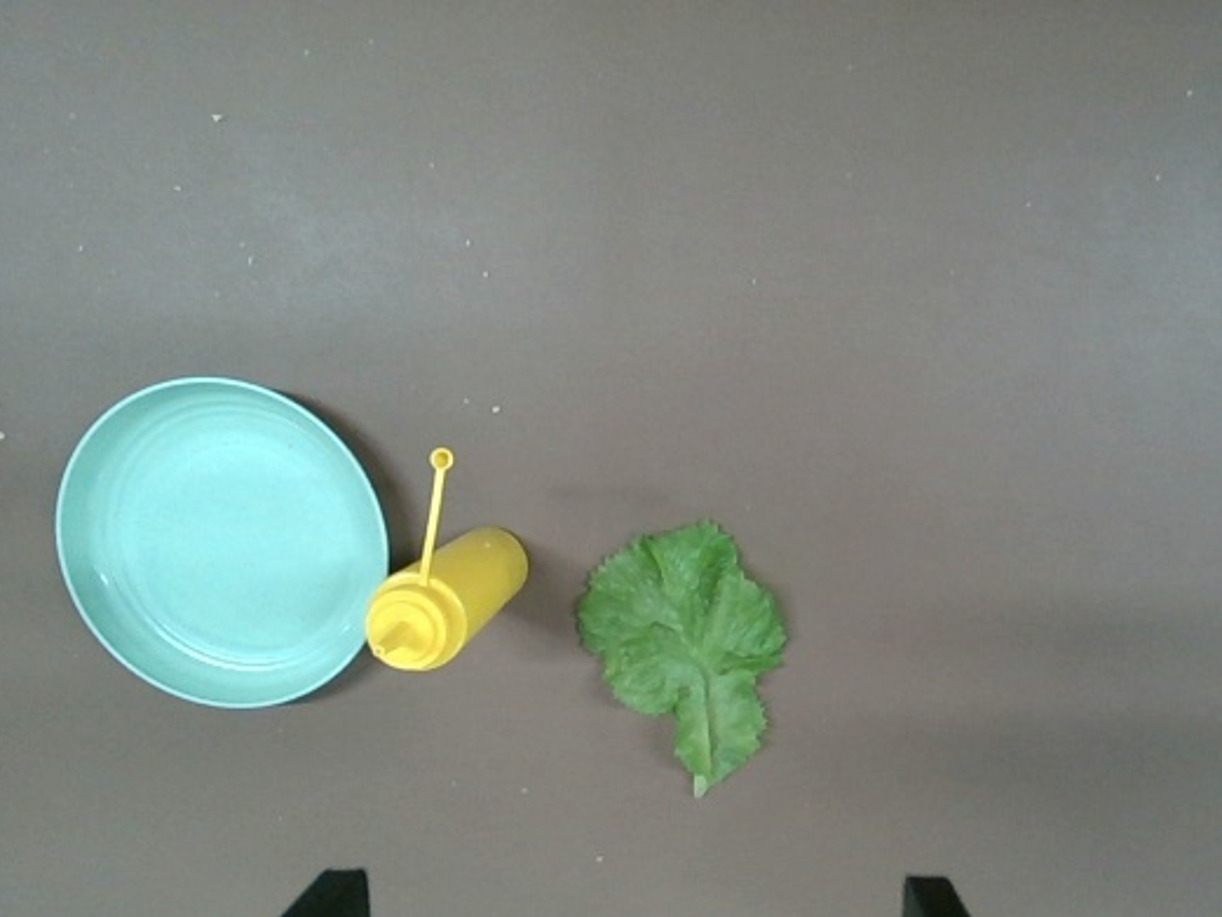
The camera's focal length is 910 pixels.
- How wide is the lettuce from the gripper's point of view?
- 11.1 cm
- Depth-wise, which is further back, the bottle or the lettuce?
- the lettuce
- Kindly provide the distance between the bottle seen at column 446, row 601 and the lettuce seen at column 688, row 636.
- 17.8 cm
